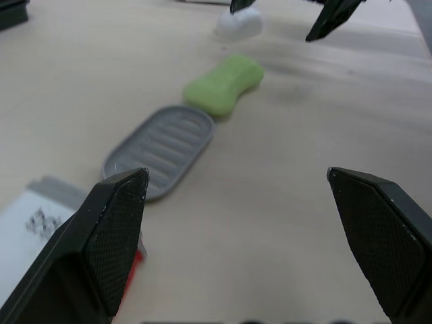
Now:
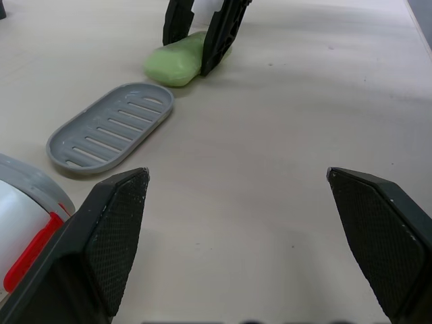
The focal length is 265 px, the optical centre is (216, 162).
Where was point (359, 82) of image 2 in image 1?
[378, 113]
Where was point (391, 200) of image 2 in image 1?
on the gripper
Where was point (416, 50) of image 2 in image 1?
[426, 80]
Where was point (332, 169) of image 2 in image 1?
on the gripper
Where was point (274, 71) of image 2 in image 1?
[298, 99]
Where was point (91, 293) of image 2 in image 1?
on the gripper
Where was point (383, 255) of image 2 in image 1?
on the gripper
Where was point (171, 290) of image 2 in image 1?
out of view
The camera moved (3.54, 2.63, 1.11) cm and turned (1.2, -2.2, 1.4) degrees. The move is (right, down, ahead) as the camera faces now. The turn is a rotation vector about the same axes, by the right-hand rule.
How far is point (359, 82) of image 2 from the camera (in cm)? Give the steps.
Same point in image 1: (378, 113)
Lens distortion: small
With the camera's turn undone = (378, 113) rotated by (-1.2, 2.2, -1.4) degrees = (390, 113)
Disparity in x = 390 − 359 = 31 px
Pixels from centre = 390 − 216 = 174 px
Depth = (focal length × move right − pixels from centre × move ahead) / disparity = (265 × 3.54 − 174 × 1.11) / 31 = (938.1 − 193.14) / 31 = 744.96 / 31 = 24.0 cm
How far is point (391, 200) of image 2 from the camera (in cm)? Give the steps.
Same point in image 1: it moves with the camera, so can't triangulate
Depth by eye ≈ 6.9 cm
